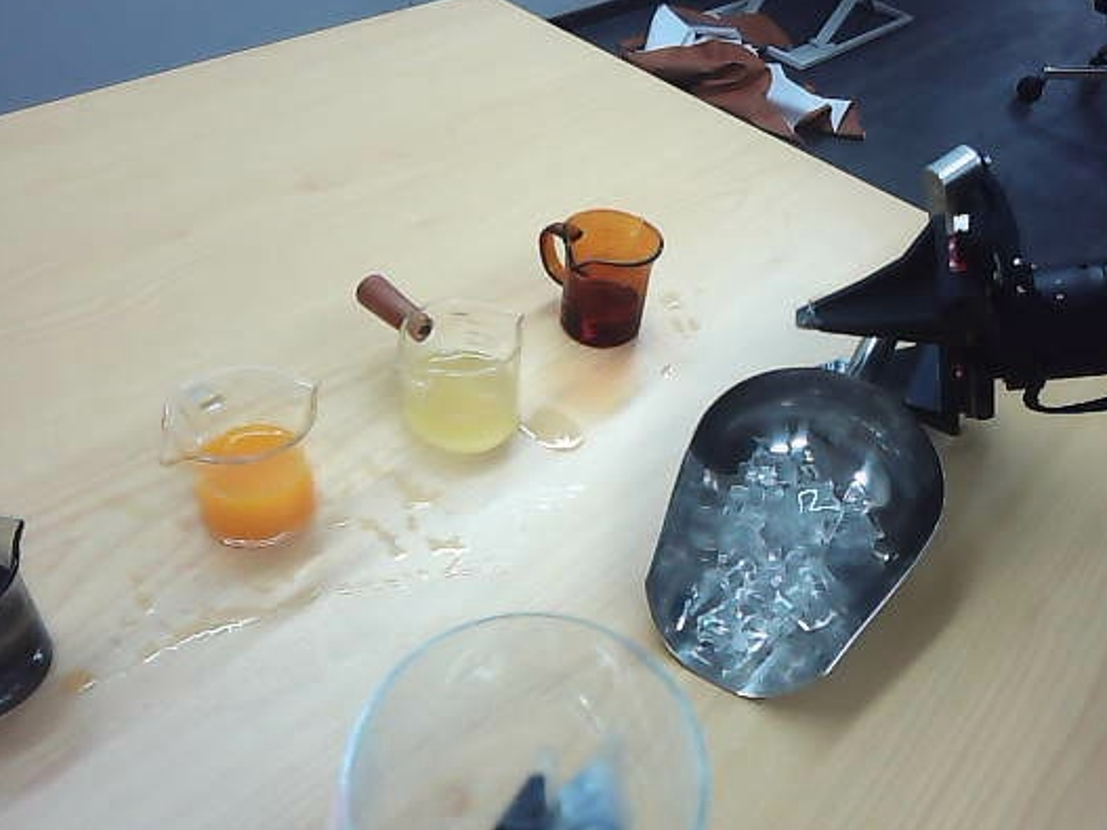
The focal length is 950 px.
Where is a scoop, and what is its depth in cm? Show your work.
Pixel: (805, 509)
Edge pixels: (685, 455), (911, 568)
Span in pixels = √((911 - 685)² + (568 - 455)²) = 253 px
True span ≈ 11.8 cm
Distance = focal length × true span / span in pixels = 950 × 11.8 / 253 = 44.3 cm
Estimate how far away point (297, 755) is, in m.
0.368
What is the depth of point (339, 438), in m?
0.488
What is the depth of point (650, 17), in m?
3.091
